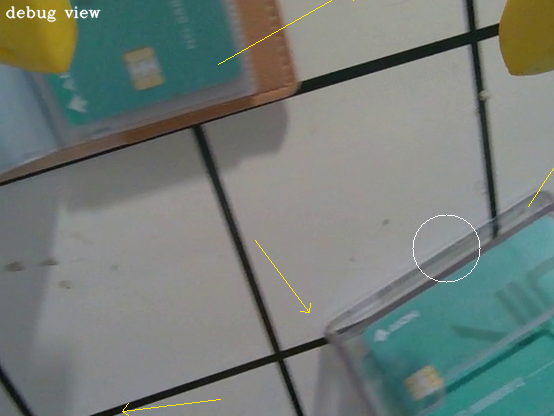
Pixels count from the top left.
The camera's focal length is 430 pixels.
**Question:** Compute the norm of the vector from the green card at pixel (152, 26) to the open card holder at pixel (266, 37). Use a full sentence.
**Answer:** The distance of the green card at pixel (152, 26) from the open card holder at pixel (266, 37) is about 1.3 in.

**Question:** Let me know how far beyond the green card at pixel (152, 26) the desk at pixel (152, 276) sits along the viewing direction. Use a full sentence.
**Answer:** The range offset of the desk at pixel (152, 276) beyond the green card at pixel (152, 26) is 1.3 in.

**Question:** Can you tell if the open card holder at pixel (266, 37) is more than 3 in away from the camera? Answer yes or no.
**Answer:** yes

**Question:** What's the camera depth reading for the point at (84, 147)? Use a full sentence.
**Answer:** The point at (84, 147) sits 5.5 in from the camera.

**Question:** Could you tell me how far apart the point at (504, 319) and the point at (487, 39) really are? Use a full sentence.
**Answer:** In the real scene, the point at (504, 319) and the point at (487, 39) are separated by 3.8 in, point to point.

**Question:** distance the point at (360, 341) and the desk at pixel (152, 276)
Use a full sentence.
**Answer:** The desk at pixel (152, 276) lies at a distance from the point at (360, 341) of about 3.2 in.

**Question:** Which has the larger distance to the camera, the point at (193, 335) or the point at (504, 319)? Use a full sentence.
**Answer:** Of the point at (193, 335) and the point at (504, 319), the one farther from the camera is the point at (193, 335).

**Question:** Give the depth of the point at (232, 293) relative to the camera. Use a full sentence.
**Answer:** From where the picture was taken, the point at (232, 293) is about 6.5 in away.

